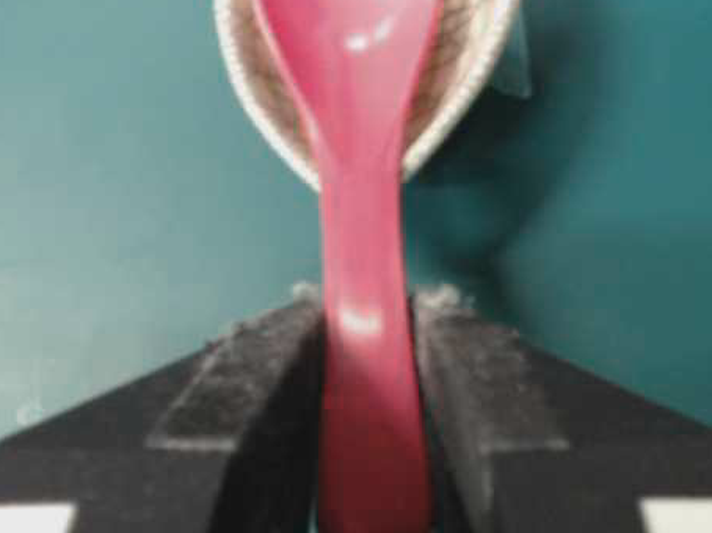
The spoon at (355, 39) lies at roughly 16.9 cm from the camera.
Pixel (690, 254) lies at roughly 19.6 cm from the camera.
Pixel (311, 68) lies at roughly 16.8 cm from the camera.
